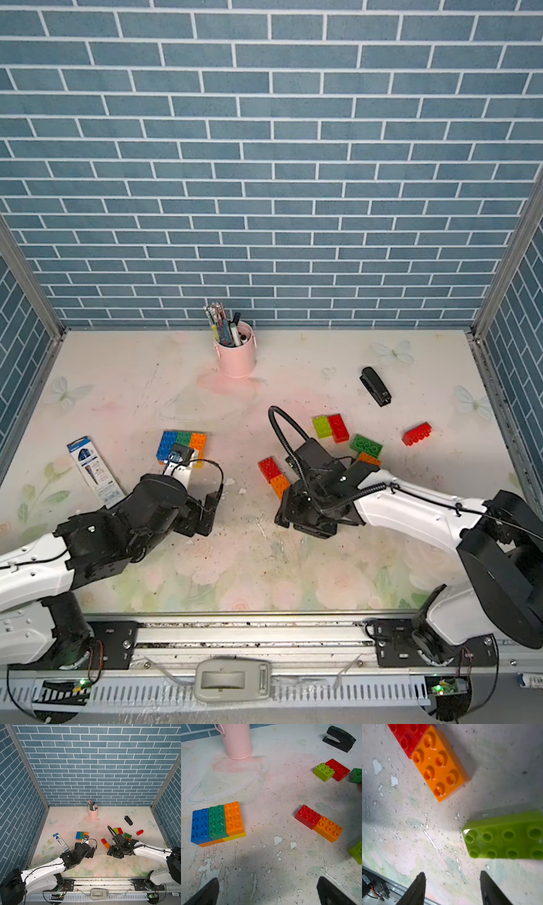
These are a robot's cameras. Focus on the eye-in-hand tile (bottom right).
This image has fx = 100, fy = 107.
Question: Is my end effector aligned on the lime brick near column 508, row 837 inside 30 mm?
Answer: no

